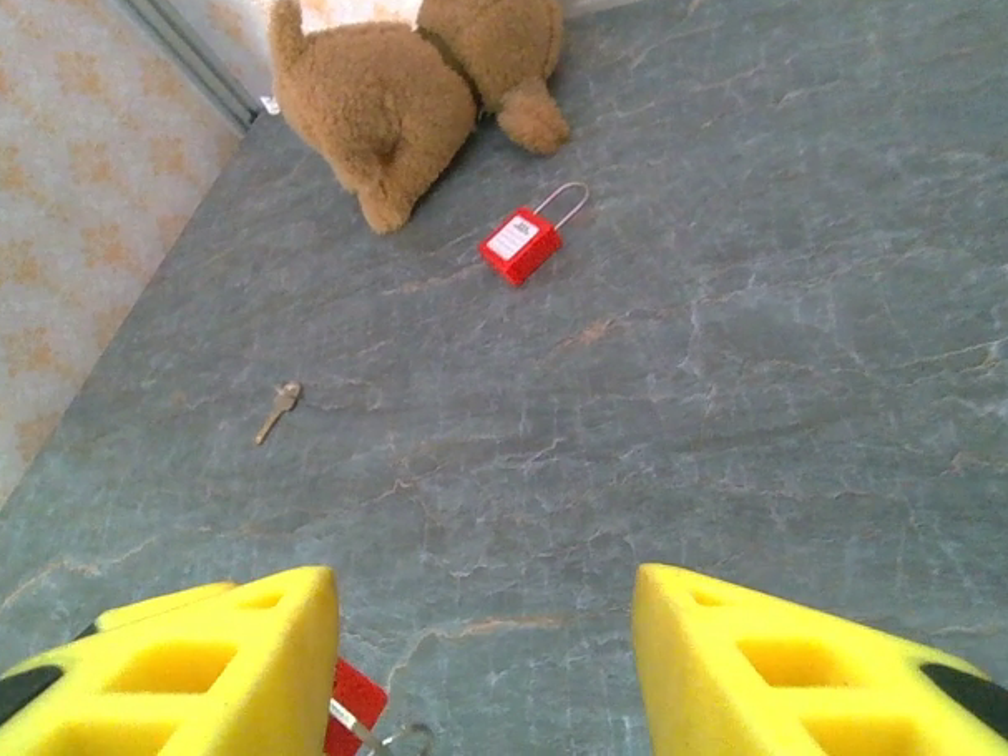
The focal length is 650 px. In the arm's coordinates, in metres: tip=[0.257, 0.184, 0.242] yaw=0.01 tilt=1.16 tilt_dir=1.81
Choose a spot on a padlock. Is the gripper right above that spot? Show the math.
Padlock: pixel (527, 240)
Going straight down, the gripper lands at: (751, 748)
Gap right in the picture ≈ -0.071 m
Gap up in the picture ≈ 0.296 m
Picture right, in the arm's axes = (cos(yaw), sin(yaw)) = (cos(0.01), sin(0.01)) = (1.000, 0.010)
Picture up, in the arm's axes = (-sin(yaw), cos(yaw)) = (-0.010, 1.000)
Move = gap right × picture right + gap up × picture up = -0.071 × (1.000, 0.010) + 0.296 × (-0.010, 1.000) = (-0.074, 0.295) m
Target = tip + move = (0.257, 0.184) + (-0.074, 0.295) = (0.183, 0.479) m
Length of the move = √((-0.074)² + 0.295²) = 0.304 m
Lined up (within 0.02 m)? 0.304 ≥ 0.02, so no
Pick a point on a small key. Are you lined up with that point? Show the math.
Small key: pixel (289, 391)
Going straight down, the gripper lands at: (751, 748)
Gap right in the picture ≈ -0.277 m
Gap up in the picture ≈ 0.245 m
Picture right, in the arm's axes = (cos(yaw), sin(yaw)) = (cos(0.01), sin(0.01)) = (1.000, 0.010)
Picture up, in the arm's axes = (-sin(yaw), cos(yaw)) = (-0.010, 1.000)
Move = gap right × picture right + gap up × picture up = -0.277 × (1.000, 0.010) + 0.245 × (-0.010, 1.000) = (-0.279, 0.242) m
Target = tip + move = (0.257, 0.184) + (-0.279, 0.242) = (-0.022, 0.426) m
Length of the move = √((-0.279)² + 0.242²) = 0.369 m
Lined up (within 0.02 m)? 0.369 ≥ 0.02, so no
